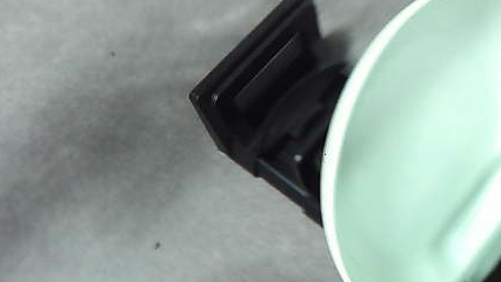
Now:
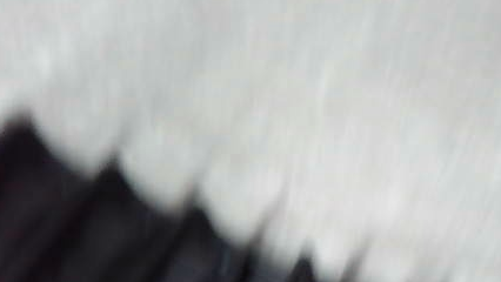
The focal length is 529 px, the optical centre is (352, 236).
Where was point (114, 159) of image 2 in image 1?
hidden
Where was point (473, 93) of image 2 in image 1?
out of view
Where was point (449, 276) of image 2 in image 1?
out of view
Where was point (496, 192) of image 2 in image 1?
out of view
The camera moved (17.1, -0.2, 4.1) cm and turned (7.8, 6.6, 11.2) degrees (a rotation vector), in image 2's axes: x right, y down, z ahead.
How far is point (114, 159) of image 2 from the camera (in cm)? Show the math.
In image 1: hidden, so can't triangulate
Depth ~ 40.6 cm
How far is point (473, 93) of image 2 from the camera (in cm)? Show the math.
In image 1: out of view, so can't triangulate
Depth ~ 43.8 cm
